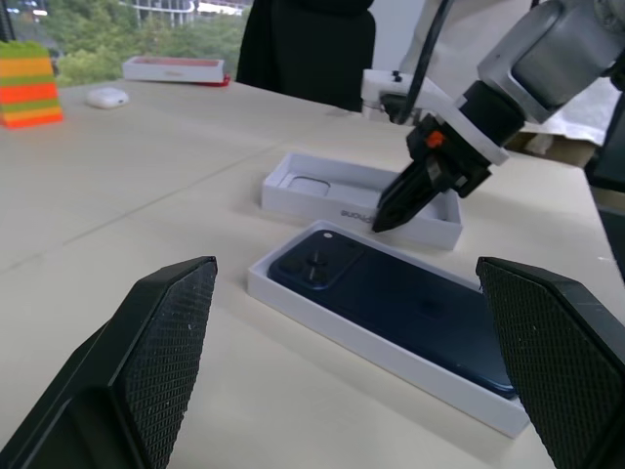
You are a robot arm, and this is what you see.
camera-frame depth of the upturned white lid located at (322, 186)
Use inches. Around 15.6 in.
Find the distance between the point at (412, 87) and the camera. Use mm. It's about 244 mm away.
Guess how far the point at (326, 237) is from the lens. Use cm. Around 28.5 cm.
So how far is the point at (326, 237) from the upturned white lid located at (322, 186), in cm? Looks like 12.3 cm.
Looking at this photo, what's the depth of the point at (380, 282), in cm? It's 24.9 cm away.
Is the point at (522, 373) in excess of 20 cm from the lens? no
